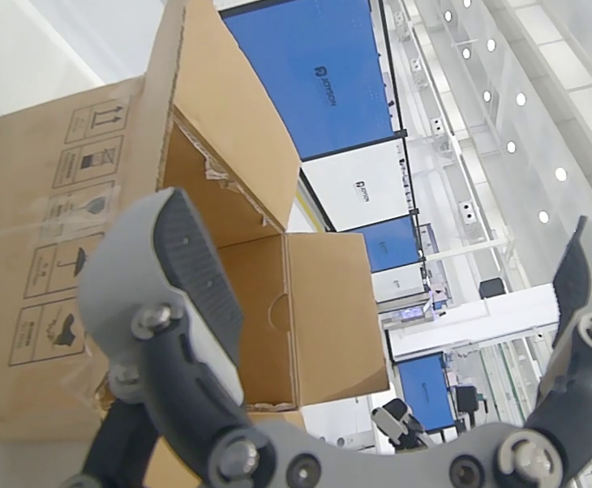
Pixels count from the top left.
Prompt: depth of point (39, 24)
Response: 435 millimeters

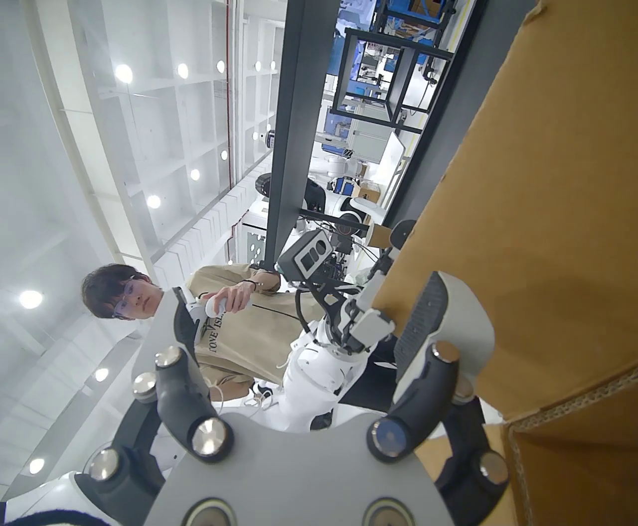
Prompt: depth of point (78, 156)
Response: 2830 millimeters

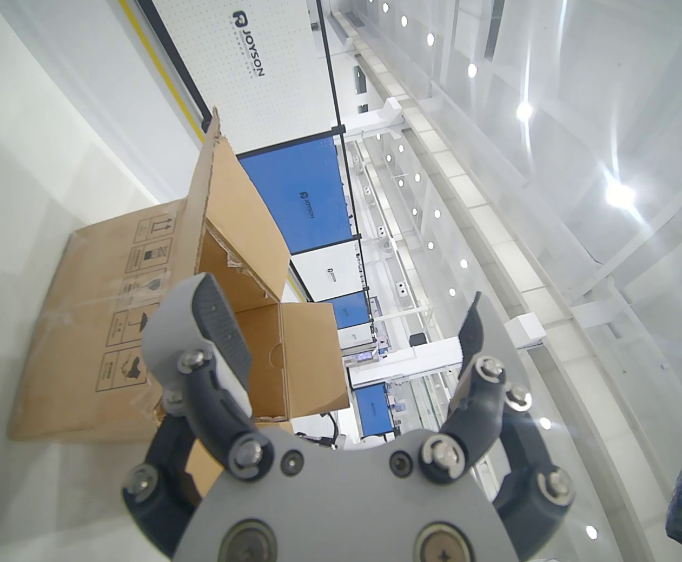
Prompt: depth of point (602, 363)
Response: 3886 millimeters

